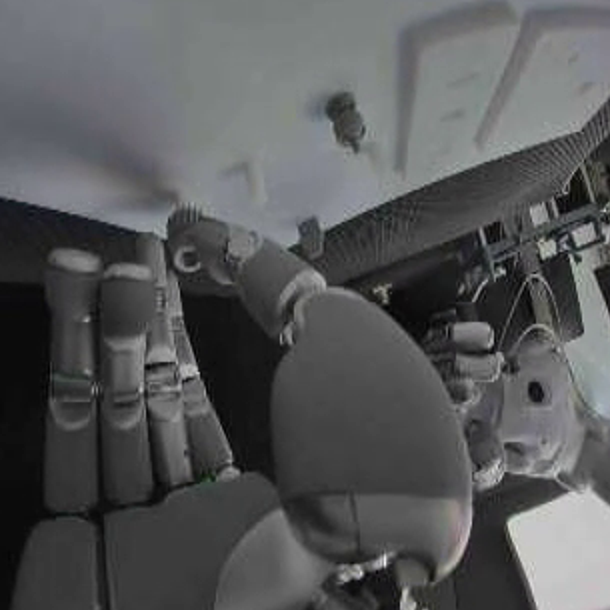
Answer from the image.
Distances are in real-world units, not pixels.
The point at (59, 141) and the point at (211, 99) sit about 5.9 cm from each other.
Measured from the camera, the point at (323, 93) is 10.3 cm away.
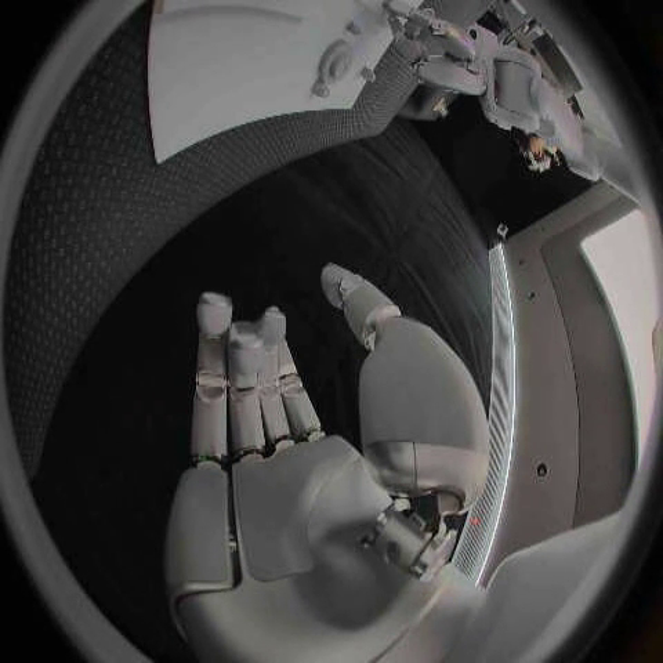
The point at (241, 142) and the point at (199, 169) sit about 6.3 cm from each other.
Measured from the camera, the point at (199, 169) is 15.8 cm away.
